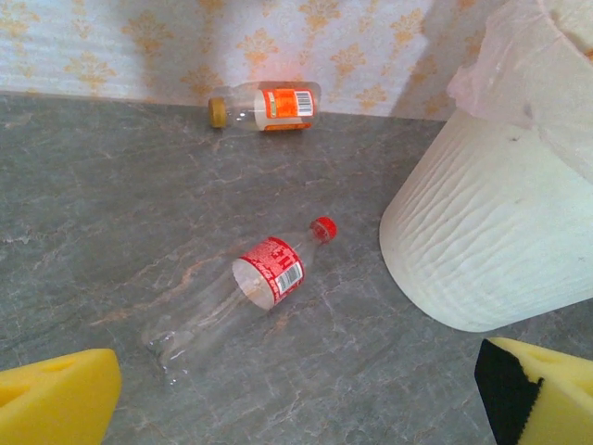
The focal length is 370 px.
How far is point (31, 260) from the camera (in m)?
0.355
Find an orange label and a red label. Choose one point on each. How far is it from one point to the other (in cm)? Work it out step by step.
Orange label: at (284, 102), depth: about 51.8 cm
Red label: at (272, 257), depth: about 36.4 cm
Difference in the image plane: about 20.6 cm
Depth difference = 51.8 - 36.4 = 15.4 cm
Total distance = sqrt(difference in the image plane^2 + depth difference^2) = sqrt(20.6^2 + 15.4^2) = 25.7 cm
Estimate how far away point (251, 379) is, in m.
0.353
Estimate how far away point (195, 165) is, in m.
0.480
